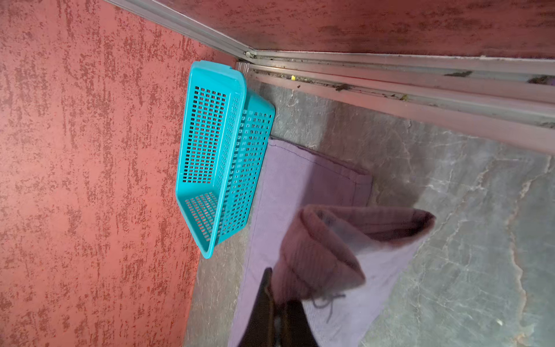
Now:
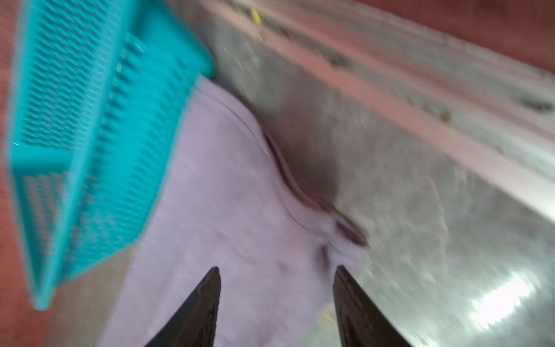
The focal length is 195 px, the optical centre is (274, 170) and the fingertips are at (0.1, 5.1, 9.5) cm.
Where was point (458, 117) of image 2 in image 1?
[411, 96]
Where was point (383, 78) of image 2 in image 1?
[367, 88]
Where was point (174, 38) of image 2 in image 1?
[257, 104]
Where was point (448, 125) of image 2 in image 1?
[406, 101]
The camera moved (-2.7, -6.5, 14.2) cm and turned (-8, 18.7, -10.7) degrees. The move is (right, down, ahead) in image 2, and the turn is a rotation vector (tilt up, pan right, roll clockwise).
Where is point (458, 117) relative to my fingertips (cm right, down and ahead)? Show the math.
In image 1: (411, 96)
Lens distortion: small
Without the rotation = (411, 96) rotated by (8, -18.7, 10.7) degrees = (348, 97)
Disparity in x = 348 - 458 = -110 px
Pixels from centre = 348 - 274 = 74 px
Depth = (focal length × move right - pixels from centre × move ahead) / disparity = (195 × (-2.7) - 74 × 14.2) / (-110) = (-526.5 - 1050.8) / (-110) = -1577.3 / (-110) = 14.3 cm
Right of the camera ≈ 13.5 cm
Down from the camera ≈ -3.6 cm
From the fingertips = (right, down, depth) - fingertips = (13.5, -3.6, 14.3) - (0.1, 5.1, 9.5) = (13.4, -8.7, 4.8) cm
Between the fingers? no
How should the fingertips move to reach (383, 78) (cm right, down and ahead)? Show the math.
In image 1: (367, 88)
Lens distortion: small
Without the rotation = (367, 88) rotated by (8, -18.7, 10.7) degrees = (316, 77)
Disparity in x = 316 - 383 = -67 px
Pixels from centre = 316 - 274 = 42 px
Depth = (focal length × move right - pixels from centre × move ahead) / disparity = (195 × (-2.7) - 42 × 14.2) / (-67) = (-526.5 - 596.4) / (-67) = -1122.9 / (-67) = 16.8 cm
Right of the camera ≈ 9.5 cm
Down from the camera ≈ -7.3 cm
From the fingertips = (right, down, depth) - fingertips = (9.5, -7.3, 16.8) - (0.1, 5.1, 9.5) = (9.4, -12.4, 7.3) cm
Between the fingers? no
